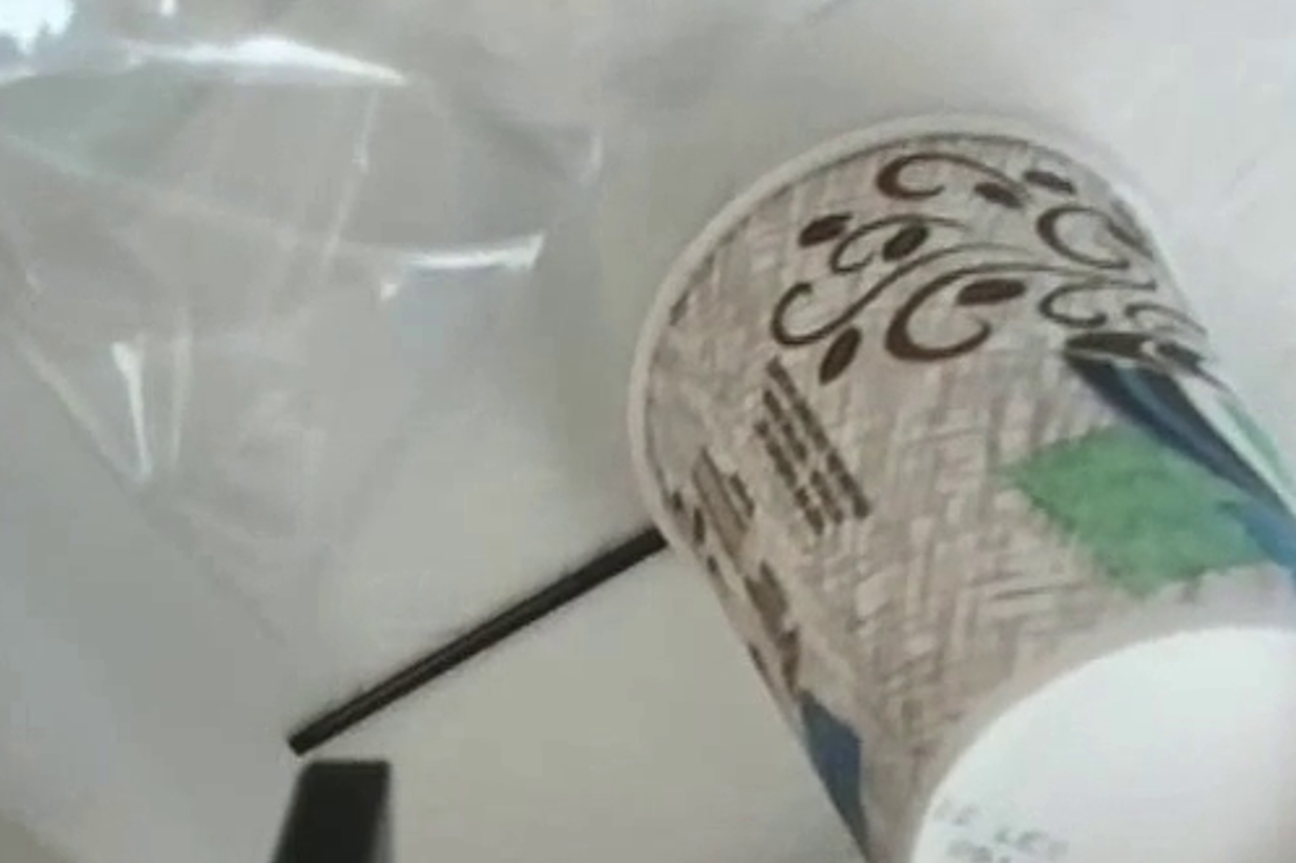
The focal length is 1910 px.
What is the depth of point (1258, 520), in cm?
21.7
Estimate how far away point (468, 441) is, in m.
0.307
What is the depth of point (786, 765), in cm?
34.8
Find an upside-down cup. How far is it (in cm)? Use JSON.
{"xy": [997, 460], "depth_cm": 22.7}
